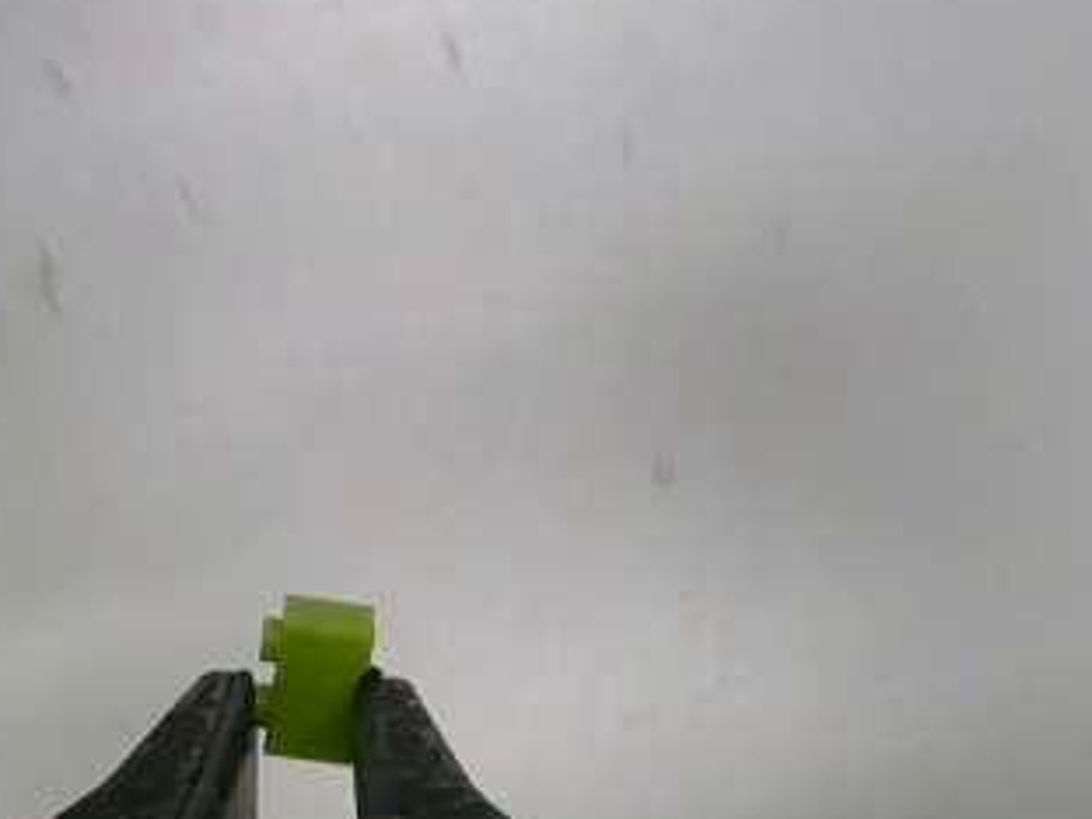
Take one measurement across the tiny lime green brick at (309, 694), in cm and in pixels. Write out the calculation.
Physical size ~ 1.7 cm
Opposite edges: (299, 759), (324, 600)
Size in the image = sqrt((324 - 299)**2 + (759 - 600)**2) = 161 px
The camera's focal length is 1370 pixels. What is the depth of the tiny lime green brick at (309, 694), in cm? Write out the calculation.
Distance from the camera = focal length * physical size / size in the image = 1370 * 1.7 / 161 = 14.5 cm
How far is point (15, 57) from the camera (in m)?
0.241
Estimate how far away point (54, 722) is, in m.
0.257
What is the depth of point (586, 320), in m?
0.259
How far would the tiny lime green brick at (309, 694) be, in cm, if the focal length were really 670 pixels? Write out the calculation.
Distance from the camera = focal length * physical size / size in the image = 670 * 1.7 / 161 = 7.1 cm
